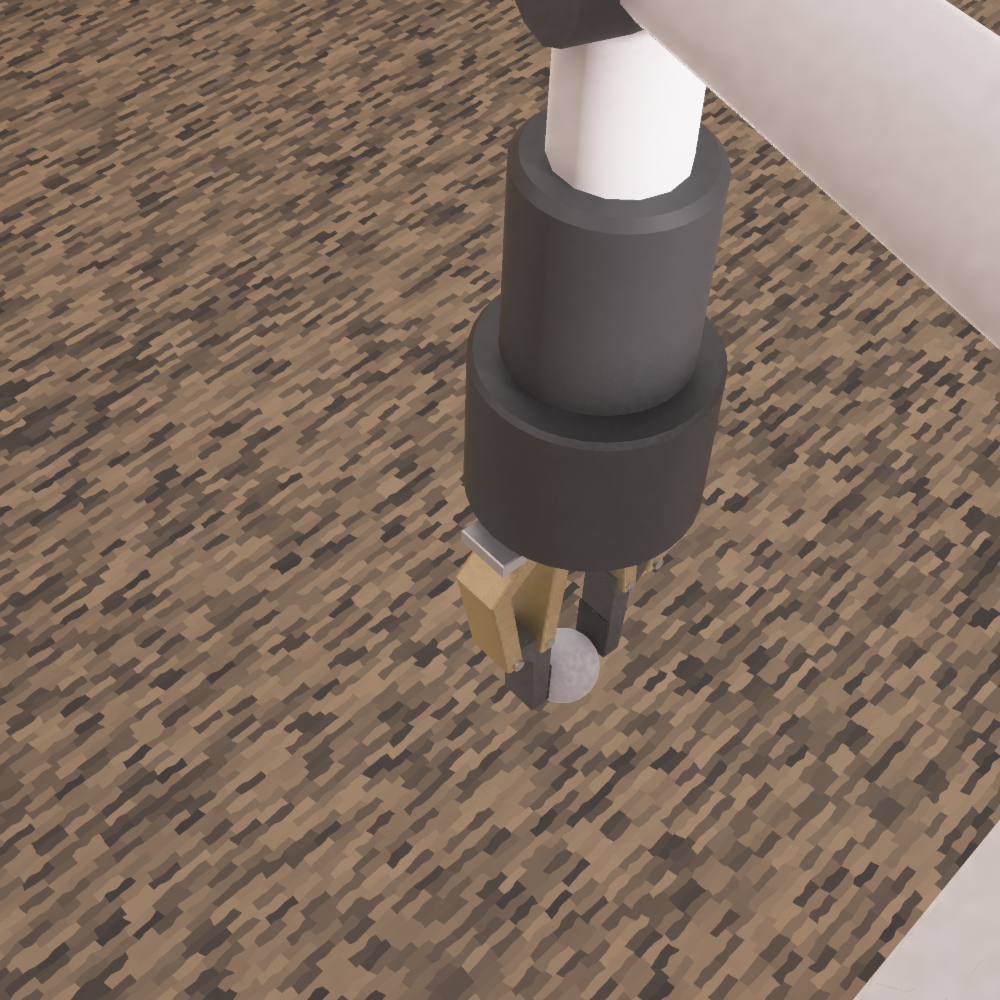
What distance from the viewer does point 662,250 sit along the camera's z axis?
41.8 cm

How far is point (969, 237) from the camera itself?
25.6cm

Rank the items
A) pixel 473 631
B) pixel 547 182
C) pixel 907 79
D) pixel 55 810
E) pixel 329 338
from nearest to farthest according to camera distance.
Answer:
pixel 907 79 < pixel 547 182 < pixel 473 631 < pixel 55 810 < pixel 329 338

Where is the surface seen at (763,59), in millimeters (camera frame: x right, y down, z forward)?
(51, -85, 304)

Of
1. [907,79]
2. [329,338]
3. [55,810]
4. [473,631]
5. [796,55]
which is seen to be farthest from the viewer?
[329,338]

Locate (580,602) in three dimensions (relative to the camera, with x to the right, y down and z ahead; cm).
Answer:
(3.1, 4.0, 60.9)

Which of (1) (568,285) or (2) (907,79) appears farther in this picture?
(1) (568,285)

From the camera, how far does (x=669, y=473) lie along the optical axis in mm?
478

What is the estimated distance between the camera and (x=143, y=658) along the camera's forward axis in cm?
183.9

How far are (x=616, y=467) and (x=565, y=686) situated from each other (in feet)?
0.519

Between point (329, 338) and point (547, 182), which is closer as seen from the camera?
point (547, 182)

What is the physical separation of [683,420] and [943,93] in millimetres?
206

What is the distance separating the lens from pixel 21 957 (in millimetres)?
1580

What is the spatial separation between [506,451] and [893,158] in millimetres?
221

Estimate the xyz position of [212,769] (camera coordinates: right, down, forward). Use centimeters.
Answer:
(-31.8, 29.8, 173.5)

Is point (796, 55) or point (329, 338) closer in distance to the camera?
point (796, 55)

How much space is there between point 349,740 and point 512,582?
4.197 feet

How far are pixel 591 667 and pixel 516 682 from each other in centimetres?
3.0

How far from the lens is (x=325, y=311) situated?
227.4 cm

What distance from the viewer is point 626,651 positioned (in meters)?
1.854

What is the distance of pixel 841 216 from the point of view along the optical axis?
2445 millimetres

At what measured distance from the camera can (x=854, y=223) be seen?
7.983 feet

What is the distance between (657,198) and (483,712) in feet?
4.639
